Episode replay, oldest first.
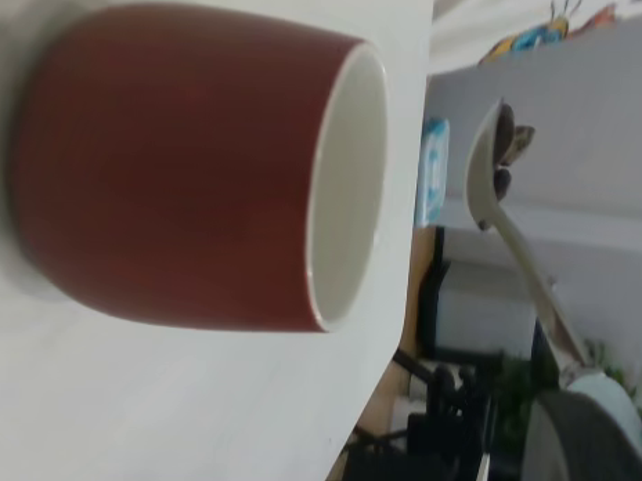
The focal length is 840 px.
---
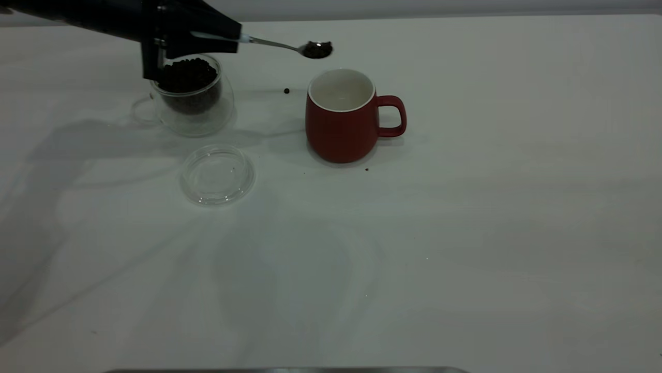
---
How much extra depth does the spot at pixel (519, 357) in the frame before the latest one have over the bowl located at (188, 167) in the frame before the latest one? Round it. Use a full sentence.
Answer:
The extra depth of the spot at pixel (519, 357) in the frame before the latest one over the bowl located at (188, 167) in the frame before the latest one is 595 cm.
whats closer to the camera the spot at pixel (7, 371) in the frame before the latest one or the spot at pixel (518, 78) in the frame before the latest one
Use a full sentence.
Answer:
Between the spot at pixel (7, 371) in the frame before the latest one and the spot at pixel (518, 78) in the frame before the latest one, the one closer to the camera is the spot at pixel (7, 371) in the frame before the latest one.
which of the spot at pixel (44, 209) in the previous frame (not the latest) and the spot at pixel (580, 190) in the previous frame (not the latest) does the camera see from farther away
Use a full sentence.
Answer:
When the spot at pixel (44, 209) in the previous frame (not the latest) and the spot at pixel (580, 190) in the previous frame (not the latest) are compared by camera distance, the farther is the spot at pixel (580, 190) in the previous frame (not the latest).
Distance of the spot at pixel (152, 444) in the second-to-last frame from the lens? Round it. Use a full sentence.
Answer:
In camera coordinates, the spot at pixel (152, 444) in the second-to-last frame has a depth of 34 cm.
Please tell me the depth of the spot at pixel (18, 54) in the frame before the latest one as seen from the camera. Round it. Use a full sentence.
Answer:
Measured from the camera, the spot at pixel (18, 54) in the frame before the latest one is 23 cm away.
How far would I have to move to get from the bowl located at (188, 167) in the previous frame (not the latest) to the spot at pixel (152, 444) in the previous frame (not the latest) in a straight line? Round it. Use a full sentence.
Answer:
Going straight from the bowl located at (188, 167) in the previous frame (not the latest) to the spot at pixel (152, 444) in the previous frame (not the latest) covers 18 cm.
